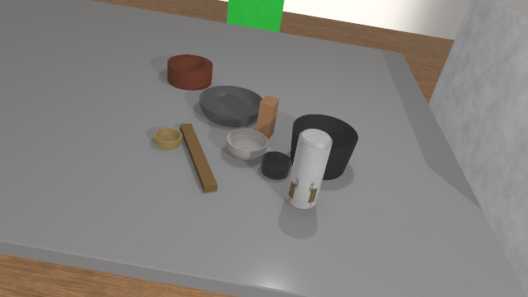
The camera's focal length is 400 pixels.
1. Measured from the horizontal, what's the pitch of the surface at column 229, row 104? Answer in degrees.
0
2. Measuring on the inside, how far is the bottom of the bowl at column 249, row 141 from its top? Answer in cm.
3.0
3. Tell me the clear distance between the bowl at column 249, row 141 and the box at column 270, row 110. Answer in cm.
2.9
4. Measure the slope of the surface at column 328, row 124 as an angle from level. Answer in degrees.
85
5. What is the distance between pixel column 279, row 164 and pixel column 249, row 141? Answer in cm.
8.7
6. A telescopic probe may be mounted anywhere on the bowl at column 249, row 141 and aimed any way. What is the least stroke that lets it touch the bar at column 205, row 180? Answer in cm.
4.7
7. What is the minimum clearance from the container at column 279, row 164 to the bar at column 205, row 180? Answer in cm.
9.5
